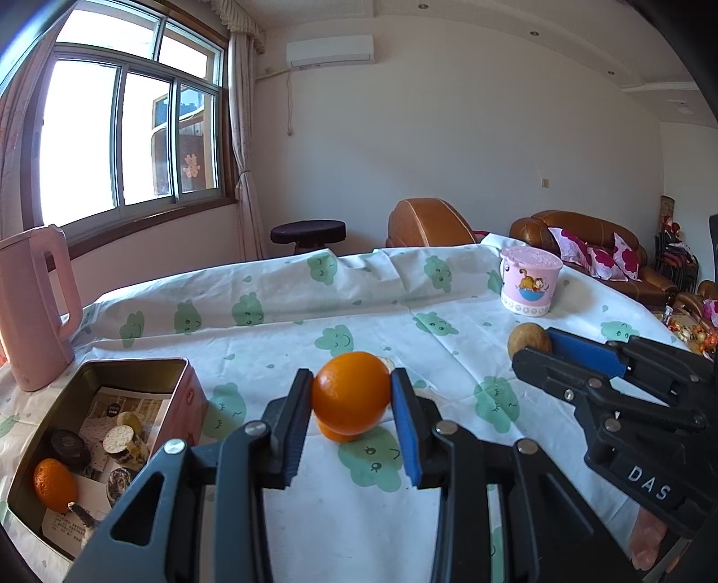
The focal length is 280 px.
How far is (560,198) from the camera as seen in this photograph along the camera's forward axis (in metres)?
2.063

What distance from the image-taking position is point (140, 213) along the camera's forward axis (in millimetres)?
1107

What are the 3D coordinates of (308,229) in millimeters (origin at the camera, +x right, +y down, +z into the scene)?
(-313, -573, 1968)

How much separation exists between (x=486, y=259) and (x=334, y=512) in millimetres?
446

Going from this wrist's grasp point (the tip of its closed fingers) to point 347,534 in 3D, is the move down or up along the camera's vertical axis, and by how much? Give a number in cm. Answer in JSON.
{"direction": "down", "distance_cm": 9.7}

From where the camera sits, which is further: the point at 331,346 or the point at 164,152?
the point at 164,152

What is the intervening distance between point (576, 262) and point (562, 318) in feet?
6.299

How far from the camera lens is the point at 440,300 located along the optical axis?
393 mm

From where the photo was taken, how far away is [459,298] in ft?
1.306

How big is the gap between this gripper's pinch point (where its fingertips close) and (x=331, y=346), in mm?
173

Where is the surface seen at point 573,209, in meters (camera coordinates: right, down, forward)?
(2.379, -1.048, 2.079)

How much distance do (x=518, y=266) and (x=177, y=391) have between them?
41.2 cm

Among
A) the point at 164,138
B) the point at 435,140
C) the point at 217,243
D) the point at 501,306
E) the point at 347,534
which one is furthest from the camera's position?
the point at 435,140

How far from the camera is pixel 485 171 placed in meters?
2.096

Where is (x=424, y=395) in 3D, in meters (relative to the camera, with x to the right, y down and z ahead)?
(0.064, 0.077, 0.226)

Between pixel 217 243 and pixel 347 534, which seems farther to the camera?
pixel 217 243

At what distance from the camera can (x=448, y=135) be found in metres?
1.996

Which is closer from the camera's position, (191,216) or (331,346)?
(331,346)

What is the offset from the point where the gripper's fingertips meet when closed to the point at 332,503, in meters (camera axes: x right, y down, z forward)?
(-0.012, 0.088, 0.008)

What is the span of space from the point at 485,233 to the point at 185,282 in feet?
6.513

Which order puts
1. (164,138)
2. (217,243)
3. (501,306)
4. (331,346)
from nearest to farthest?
(331,346), (501,306), (164,138), (217,243)

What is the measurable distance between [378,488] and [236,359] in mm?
202

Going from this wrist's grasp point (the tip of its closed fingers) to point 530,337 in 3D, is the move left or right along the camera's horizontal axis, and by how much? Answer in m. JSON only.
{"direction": "right", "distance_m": 0.094}

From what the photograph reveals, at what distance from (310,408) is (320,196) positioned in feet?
8.069

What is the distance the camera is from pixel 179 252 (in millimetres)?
1421

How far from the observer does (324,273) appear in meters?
0.388

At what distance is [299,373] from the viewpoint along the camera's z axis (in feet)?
0.369
